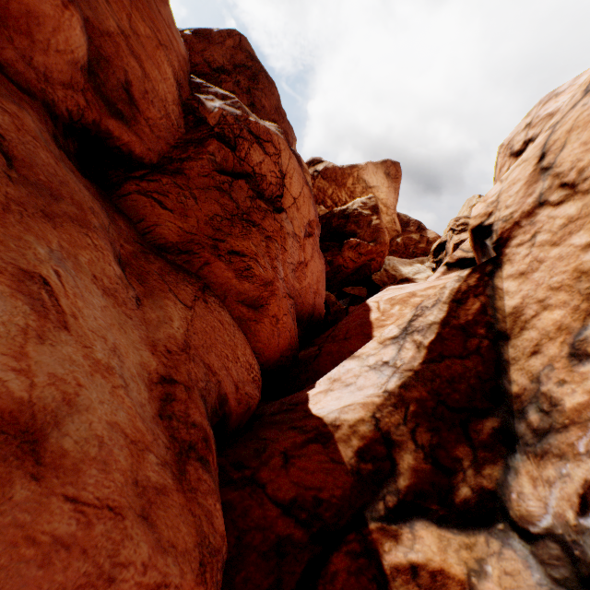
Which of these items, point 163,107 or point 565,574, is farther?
point 163,107

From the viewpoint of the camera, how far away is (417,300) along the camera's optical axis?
14.5 metres

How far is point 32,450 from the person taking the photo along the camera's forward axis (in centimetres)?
327

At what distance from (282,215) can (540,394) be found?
14733mm

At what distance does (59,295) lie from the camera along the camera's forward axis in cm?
475

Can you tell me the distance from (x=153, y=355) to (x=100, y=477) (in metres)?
2.70

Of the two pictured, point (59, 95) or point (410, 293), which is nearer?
point (59, 95)

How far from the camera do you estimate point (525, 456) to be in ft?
22.6

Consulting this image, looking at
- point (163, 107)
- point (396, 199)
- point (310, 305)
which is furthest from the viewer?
point (396, 199)

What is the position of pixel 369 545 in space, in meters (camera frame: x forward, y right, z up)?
(6.51, 1.64, -5.52)

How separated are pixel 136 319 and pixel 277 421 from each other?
191 inches

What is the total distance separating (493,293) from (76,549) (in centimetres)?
1027

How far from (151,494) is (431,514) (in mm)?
6227

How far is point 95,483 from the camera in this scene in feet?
11.7

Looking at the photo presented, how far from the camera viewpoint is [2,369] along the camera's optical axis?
3.53 metres

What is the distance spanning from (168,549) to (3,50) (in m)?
13.2

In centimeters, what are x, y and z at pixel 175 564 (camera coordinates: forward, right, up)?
(384, -155, -351)

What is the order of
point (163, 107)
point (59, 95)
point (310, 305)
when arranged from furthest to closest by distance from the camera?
point (310, 305), point (163, 107), point (59, 95)

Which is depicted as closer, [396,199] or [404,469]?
[404,469]

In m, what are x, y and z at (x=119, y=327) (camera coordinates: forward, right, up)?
(5.74, -3.42, -0.64)

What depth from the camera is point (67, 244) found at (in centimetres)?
573

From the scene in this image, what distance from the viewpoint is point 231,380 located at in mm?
8391

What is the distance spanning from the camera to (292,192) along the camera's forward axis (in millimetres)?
19656
